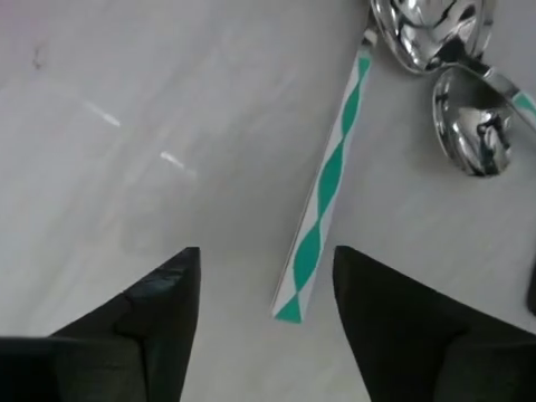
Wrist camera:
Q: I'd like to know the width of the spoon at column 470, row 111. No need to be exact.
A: Approximately 3 centimeters
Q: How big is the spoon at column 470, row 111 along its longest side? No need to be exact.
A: Approximately 4 centimeters
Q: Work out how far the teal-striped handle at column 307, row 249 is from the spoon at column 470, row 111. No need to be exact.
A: Approximately 9 centimeters
